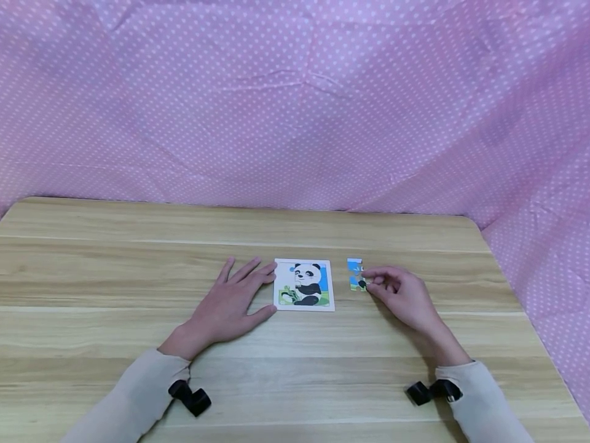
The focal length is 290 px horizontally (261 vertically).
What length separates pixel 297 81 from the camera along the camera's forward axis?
1.247 feet

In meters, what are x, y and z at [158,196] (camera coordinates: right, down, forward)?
(-0.286, -0.059, 0.592)

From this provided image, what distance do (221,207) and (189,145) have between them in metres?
0.180

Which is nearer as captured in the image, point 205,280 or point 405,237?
point 205,280

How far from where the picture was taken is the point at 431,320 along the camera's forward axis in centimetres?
44.1

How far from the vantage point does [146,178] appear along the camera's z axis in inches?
21.79

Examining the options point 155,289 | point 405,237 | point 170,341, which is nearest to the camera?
point 170,341

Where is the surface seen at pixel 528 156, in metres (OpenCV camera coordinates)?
(0.431, -0.133, 0.539)

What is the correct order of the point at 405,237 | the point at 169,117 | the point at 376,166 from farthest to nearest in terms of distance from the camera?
1. the point at 405,237
2. the point at 376,166
3. the point at 169,117

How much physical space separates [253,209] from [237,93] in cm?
28.7

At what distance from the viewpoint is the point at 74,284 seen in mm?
474

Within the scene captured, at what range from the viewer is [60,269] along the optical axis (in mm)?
484

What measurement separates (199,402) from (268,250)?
286 mm

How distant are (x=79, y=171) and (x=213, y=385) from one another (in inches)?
19.32

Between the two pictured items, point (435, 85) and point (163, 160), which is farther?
point (163, 160)

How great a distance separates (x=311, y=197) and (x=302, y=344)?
1.035ft

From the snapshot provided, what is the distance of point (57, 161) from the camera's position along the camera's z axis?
515 millimetres

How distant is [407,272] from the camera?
50.0 centimetres

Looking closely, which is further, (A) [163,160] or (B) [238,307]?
(A) [163,160]

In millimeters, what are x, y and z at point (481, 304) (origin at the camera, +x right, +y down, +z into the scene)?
(354, 176, 552)

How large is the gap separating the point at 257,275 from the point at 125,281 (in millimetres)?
231

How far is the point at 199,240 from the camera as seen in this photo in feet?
1.823

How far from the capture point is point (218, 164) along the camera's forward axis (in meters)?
0.506
